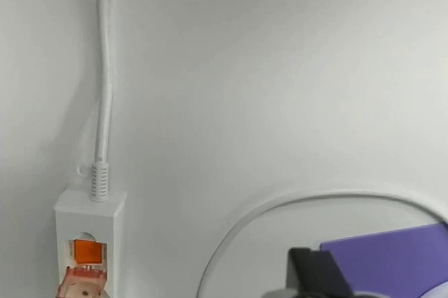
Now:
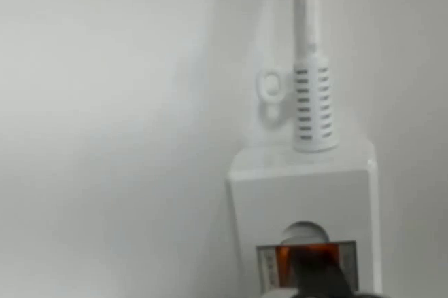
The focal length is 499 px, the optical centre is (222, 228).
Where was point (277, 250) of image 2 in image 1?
[74, 241]
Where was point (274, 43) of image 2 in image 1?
[88, 146]
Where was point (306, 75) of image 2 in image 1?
[96, 169]
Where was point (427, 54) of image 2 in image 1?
[155, 166]
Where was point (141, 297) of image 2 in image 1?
[4, 249]
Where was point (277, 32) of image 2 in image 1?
[90, 141]
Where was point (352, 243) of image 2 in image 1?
[105, 244]
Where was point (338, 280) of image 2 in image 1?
on the gripper
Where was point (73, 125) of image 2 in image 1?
out of view
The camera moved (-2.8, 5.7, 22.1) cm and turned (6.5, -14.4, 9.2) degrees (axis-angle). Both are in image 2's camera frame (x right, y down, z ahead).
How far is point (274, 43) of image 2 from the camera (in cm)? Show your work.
In image 1: (88, 146)
Lens distortion: small
Without the rotation = (88, 146) rotated by (-6.5, 14.4, -9.2) degrees = (210, 217)
Disparity in y = 217 − 43 = 174 px
Pixels from centre = 217 − 228 = -11 px
Depth = (focal length × move down − pixels from centre × move ahead) ÷ disparity = (499 × 5.7 − (-11) × 22.1) ÷ 174 = (2844.3 − (-243.1)) ÷ 174 = 3087.4 ÷ 174 = 17.7 cm
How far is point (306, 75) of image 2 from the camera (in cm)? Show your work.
In image 1: (96, 169)
Lens distortion: small
Without the rotation = (96, 169) rotated by (-6.5, 14.4, -9.2) degrees = (221, 237)
Disparity in y = 237 − 75 = 162 px
Pixels from centre = 237 − 228 = 9 px
Depth = (focal length × move down − pixels from centre × move ahead) ÷ disparity = (499 × 5.7 − 9 × 22.1) ÷ 162 = (2844.3 − 198.9) ÷ 162 = 2645.4 ÷ 162 = 16.3 cm
